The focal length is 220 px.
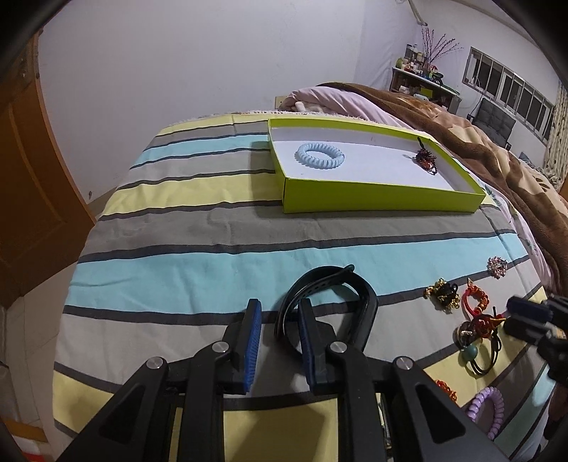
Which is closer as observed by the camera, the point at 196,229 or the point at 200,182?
the point at 196,229

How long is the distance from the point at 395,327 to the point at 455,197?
0.565 ft

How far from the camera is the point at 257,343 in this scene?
101mm

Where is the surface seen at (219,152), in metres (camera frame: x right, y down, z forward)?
(-0.077, -0.120, 0.246)

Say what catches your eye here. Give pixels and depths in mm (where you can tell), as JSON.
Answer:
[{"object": "brown blanket", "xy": [479, 149]}, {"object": "green tray", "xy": [373, 197], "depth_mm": 174}, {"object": "black wristband", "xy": [330, 302], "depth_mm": 135}, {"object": "light blue coil ring", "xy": [320, 155]}, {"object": "purple coil ring", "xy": [488, 409]}]

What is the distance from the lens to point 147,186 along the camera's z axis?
199 mm

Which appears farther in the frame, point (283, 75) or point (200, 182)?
point (283, 75)

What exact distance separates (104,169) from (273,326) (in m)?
1.23

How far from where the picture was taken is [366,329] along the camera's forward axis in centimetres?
10.9

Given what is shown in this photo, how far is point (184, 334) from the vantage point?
115mm

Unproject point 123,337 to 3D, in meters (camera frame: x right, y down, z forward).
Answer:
(-0.104, 0.058, 0.107)

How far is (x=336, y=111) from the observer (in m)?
0.54

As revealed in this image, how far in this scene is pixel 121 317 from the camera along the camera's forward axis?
0.377 ft

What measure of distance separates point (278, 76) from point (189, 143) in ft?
3.95

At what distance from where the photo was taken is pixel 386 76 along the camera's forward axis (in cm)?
152.1

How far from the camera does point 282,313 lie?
0.12m

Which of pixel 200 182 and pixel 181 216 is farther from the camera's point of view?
pixel 200 182

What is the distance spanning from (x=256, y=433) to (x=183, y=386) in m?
0.06
